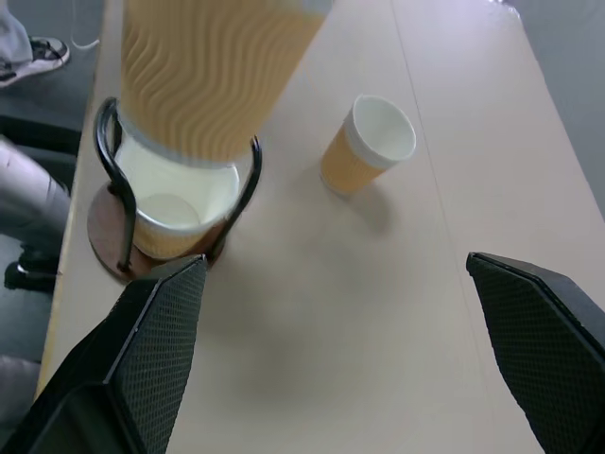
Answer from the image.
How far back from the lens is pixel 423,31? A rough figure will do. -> 59 centimeters
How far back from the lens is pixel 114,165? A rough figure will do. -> 18 centimeters
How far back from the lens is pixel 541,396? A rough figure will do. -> 7 centimeters
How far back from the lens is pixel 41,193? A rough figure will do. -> 45 centimeters
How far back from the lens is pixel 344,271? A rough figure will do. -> 37 centimeters
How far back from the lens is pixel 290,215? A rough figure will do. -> 36 centimeters
